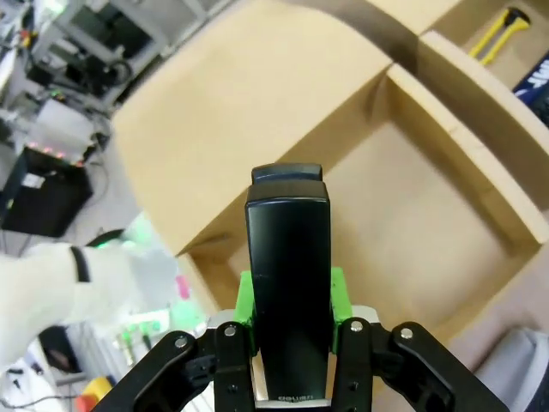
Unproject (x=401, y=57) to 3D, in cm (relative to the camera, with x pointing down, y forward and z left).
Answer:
(-15.9, 27.6, -13.1)

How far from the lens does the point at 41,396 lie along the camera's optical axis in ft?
1.57

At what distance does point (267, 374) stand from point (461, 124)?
0.20 m

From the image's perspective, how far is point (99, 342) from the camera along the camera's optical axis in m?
0.56

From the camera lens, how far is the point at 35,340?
0.54 meters

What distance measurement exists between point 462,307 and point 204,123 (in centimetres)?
28.6

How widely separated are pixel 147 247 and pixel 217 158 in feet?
1.12

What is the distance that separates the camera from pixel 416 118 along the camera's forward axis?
23.6 cm

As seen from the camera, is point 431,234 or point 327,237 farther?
point 431,234

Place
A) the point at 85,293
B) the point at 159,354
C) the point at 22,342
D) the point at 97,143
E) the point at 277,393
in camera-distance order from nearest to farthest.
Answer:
the point at 159,354 < the point at 277,393 < the point at 22,342 < the point at 85,293 < the point at 97,143

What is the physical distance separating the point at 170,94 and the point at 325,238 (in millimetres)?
268

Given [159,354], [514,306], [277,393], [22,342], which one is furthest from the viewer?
[22,342]

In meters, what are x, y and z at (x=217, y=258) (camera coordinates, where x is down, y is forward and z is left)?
(0.046, 0.310, 0.057)

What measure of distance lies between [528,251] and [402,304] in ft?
0.41

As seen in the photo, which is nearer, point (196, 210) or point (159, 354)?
point (159, 354)

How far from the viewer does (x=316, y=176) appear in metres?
0.13

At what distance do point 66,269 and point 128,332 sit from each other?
18.0 centimetres

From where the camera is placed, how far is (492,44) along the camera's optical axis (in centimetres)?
25.8

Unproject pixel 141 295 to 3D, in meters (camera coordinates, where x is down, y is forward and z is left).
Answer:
(0.129, 0.447, 0.207)

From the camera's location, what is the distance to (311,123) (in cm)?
23.3

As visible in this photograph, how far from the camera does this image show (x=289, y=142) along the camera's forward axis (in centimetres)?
23.7

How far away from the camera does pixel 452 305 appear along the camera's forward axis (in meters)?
0.24
